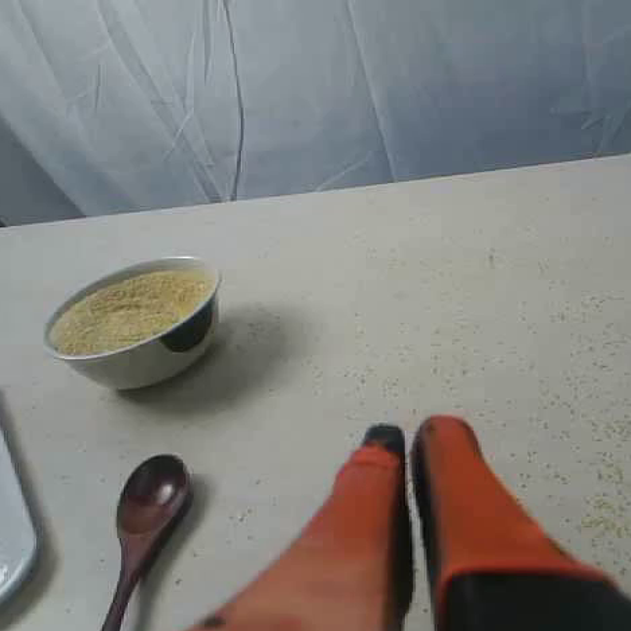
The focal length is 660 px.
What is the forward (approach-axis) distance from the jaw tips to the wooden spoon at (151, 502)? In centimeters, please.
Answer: 20.5 cm
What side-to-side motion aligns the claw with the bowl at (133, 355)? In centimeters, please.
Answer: left by 17.3 cm
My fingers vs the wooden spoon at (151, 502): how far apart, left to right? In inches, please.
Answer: left by 5.5 in
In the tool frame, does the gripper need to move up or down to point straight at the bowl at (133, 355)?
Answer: down
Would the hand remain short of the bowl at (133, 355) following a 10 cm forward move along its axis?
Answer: yes
